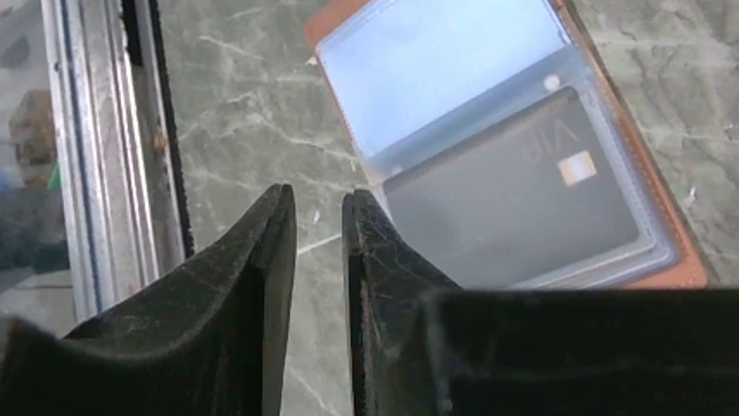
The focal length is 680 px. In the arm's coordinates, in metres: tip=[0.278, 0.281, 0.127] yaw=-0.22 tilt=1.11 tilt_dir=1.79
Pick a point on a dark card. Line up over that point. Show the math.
Dark card: pixel (522, 201)
Where the gripper would land: (534, 184)
Gap right in the image: about -0.005 m
Gap up in the image: about -0.006 m
Image right, in the arm's axes = (cos(yaw), sin(yaw)) = (cos(-0.22), sin(-0.22)) = (0.976, -0.218)
Image up, in the arm's axes = (-sin(yaw), cos(yaw)) = (0.218, 0.976)
Move = gap right * image right + gap up * image up = -0.005 * (0.976, -0.218) + (-0.006) * (0.218, 0.976) = (-0.006, -0.005) m
Goal = tip + move = (0.278, 0.281) + (-0.006, -0.005) = (0.272, 0.276) m
Distance to move = sqrt((-0.006)^2 + (-0.005)^2) = 0.008 m
Lined up to begin with (within 0.02 m)? 0.008 < 0.02, so yes
